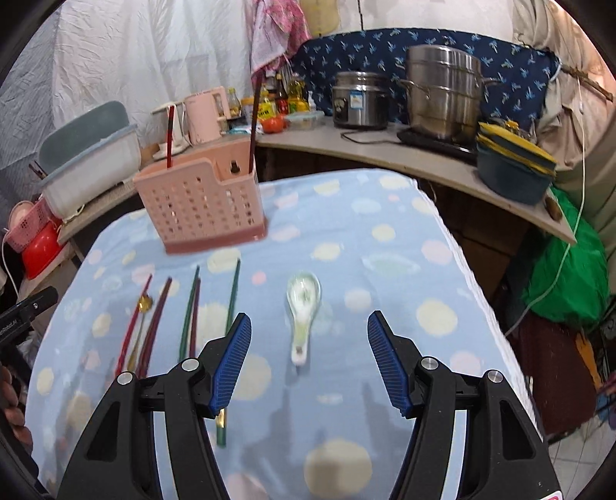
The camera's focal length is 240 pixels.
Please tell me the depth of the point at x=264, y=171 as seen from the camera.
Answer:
40.1 inches
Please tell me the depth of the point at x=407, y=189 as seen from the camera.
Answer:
16.4 inches
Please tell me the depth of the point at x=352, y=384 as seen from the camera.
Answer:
7.4 inches
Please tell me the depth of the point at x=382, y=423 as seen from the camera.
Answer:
6.1 inches
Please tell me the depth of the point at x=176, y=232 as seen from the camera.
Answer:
13.2 inches
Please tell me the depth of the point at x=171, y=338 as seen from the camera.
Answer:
9.5 inches
